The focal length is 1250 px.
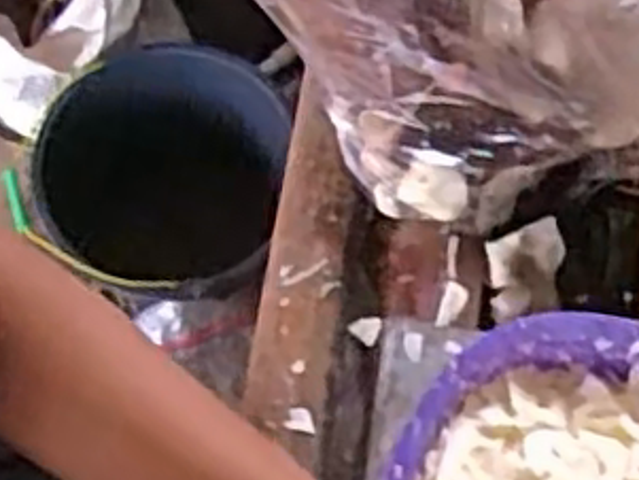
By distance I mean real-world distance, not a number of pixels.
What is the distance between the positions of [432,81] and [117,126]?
893mm

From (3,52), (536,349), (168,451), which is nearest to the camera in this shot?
(168,451)

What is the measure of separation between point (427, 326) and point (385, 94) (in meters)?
0.128

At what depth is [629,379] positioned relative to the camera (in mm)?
637

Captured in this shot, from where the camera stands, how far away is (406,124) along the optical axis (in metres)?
0.681

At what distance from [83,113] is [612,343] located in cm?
100.9

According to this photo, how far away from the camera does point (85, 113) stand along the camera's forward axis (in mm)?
1517

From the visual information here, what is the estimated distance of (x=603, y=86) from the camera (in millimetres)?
733

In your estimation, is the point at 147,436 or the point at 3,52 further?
the point at 3,52

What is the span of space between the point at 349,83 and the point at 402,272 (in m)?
0.109

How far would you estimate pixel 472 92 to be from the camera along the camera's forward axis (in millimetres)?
692

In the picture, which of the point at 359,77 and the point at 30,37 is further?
the point at 30,37

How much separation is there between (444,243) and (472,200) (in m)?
0.031

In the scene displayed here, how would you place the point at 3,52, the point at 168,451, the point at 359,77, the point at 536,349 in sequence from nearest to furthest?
the point at 168,451 < the point at 536,349 < the point at 359,77 < the point at 3,52

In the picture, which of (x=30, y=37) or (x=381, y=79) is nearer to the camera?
(x=381, y=79)

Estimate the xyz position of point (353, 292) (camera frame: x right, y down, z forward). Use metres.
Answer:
(0.019, 0.029, 0.704)

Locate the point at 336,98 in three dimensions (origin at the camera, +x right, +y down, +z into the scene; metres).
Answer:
(0.009, -0.079, 0.700)

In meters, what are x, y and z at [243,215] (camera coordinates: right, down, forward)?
(-0.094, -0.030, 1.536)

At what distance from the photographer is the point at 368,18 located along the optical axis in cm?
67.2

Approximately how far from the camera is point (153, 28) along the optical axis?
5.409 feet

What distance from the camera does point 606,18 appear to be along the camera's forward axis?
72.6 centimetres

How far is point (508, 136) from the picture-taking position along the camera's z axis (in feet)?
2.295

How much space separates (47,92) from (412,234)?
35.35 inches
